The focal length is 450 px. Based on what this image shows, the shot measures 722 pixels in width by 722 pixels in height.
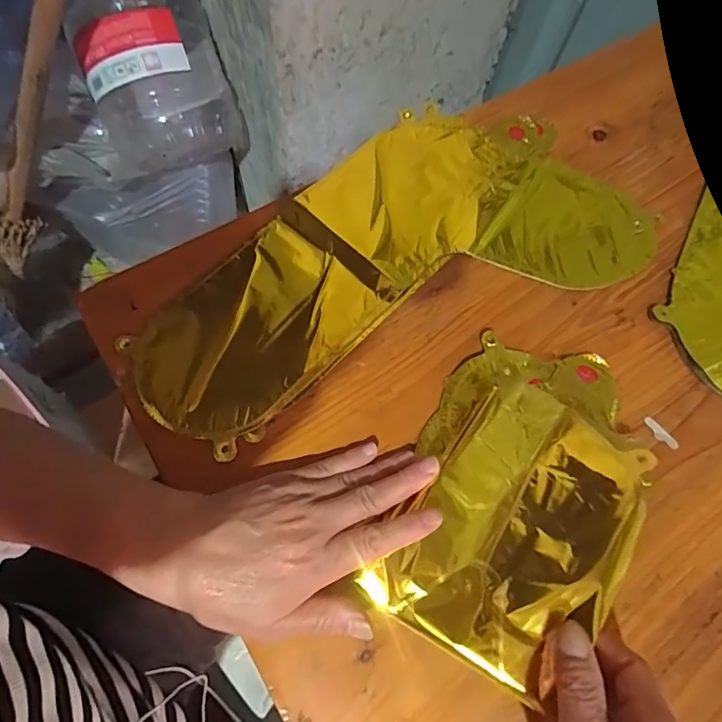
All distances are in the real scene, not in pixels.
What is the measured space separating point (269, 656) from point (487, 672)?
0.418 ft

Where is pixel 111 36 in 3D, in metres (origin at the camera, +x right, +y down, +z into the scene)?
(-0.376, -0.489, 0.683)

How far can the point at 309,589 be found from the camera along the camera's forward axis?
251 millimetres

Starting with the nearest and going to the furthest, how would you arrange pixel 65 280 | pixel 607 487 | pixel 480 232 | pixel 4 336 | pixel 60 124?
pixel 607 487
pixel 480 232
pixel 60 124
pixel 4 336
pixel 65 280

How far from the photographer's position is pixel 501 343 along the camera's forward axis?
1.147ft

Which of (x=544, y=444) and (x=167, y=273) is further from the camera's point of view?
(x=167, y=273)

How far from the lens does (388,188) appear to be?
0.40 metres

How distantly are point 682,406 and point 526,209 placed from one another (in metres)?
0.20

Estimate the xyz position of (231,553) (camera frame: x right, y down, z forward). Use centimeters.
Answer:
(-7.1, 10.5, 24.7)

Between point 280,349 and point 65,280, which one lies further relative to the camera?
point 65,280

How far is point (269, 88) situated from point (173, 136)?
21.2cm

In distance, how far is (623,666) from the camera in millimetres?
238

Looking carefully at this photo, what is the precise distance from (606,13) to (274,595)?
0.99 m

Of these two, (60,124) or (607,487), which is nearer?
(607,487)

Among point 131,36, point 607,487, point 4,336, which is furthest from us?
point 4,336

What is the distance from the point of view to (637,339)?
36.5cm

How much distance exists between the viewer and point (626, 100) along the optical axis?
46.5 centimetres

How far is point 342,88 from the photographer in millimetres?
772

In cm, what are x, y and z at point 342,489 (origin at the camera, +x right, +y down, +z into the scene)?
(-1.2, 8.0, 28.5)

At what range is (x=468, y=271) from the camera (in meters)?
0.38

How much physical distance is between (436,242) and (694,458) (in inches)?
9.98

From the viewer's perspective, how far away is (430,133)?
42.6cm

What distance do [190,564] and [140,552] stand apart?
0.094ft
